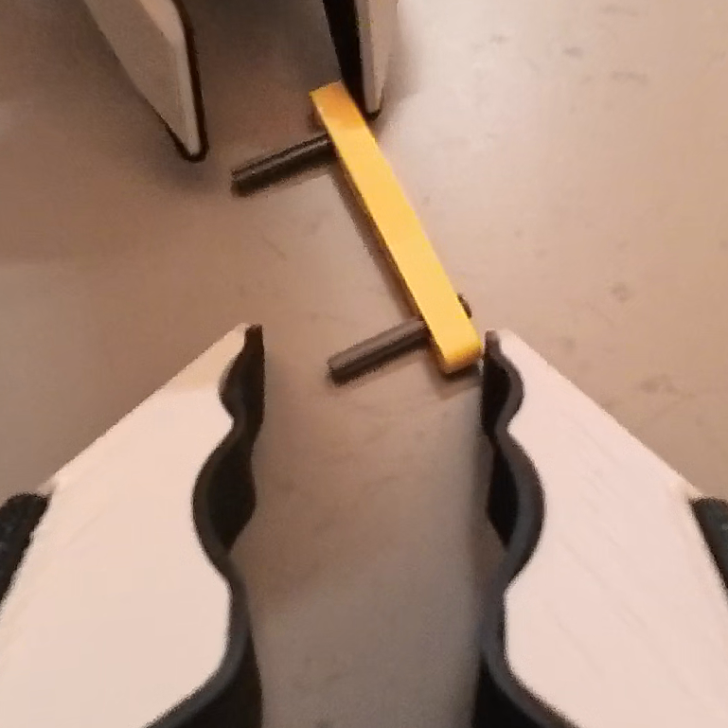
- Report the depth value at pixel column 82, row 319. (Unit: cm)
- Approximately 16.6cm.
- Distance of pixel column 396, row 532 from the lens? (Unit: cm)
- Roughly 14.9cm.
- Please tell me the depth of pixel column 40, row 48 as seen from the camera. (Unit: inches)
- Approximately 7.4in.
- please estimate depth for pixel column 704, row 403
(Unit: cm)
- Depth: 15.4cm.
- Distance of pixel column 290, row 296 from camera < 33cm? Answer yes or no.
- yes
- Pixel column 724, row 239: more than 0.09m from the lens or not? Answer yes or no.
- yes
